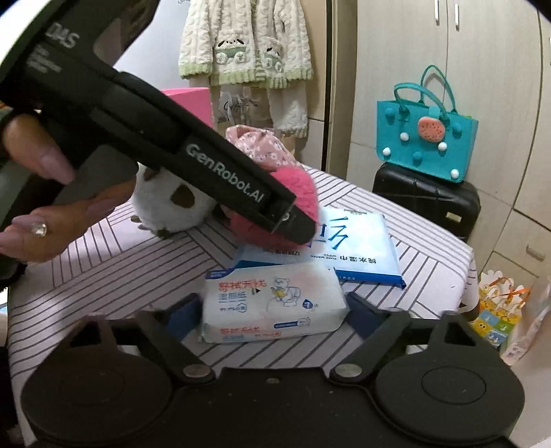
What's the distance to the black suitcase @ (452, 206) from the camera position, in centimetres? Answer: The black suitcase @ (452, 206) sits about 57.3 centimetres away.
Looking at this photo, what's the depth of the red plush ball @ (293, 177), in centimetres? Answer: 17.0 centimetres or so.
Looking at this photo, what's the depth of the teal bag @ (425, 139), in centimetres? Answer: The teal bag @ (425, 139) sits about 57.1 centimetres away.
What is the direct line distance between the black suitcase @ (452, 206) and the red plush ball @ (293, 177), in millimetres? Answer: About 628 millimetres, straight-line.
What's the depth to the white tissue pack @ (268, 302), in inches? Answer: Looks like 5.3 inches.
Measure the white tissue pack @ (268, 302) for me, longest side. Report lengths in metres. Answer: Probably 0.078 metres.
